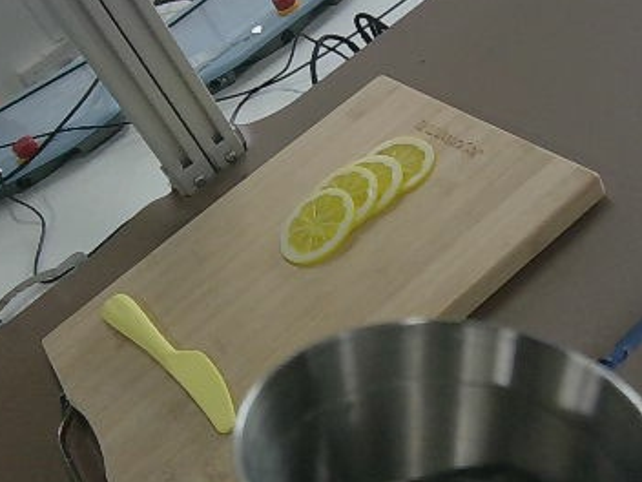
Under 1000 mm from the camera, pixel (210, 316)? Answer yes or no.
Yes.

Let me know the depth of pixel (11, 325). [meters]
0.683 m.

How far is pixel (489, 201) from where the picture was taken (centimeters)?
51.7 cm.

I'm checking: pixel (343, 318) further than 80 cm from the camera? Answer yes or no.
No.

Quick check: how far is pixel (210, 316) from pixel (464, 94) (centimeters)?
25.2 cm.

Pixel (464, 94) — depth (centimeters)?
63.3 cm.

